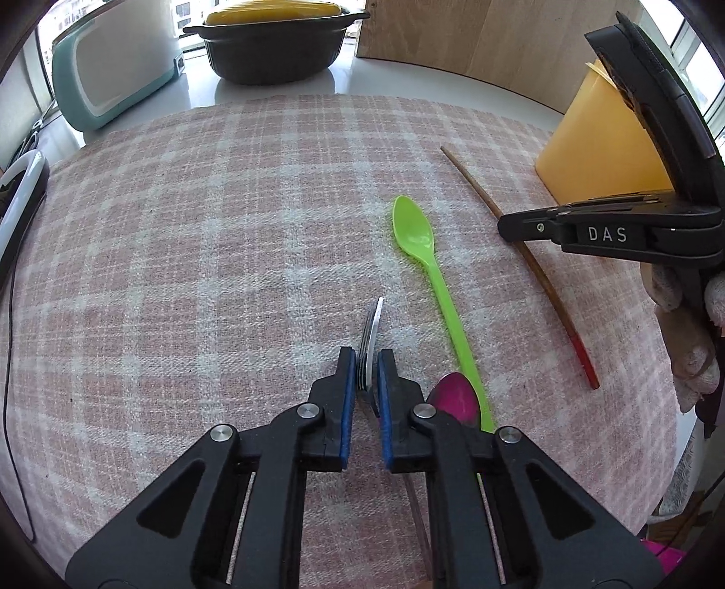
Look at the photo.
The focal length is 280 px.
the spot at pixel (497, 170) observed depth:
8.4 inches
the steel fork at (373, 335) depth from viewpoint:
5.0 inches
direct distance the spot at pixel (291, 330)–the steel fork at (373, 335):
1.5 inches
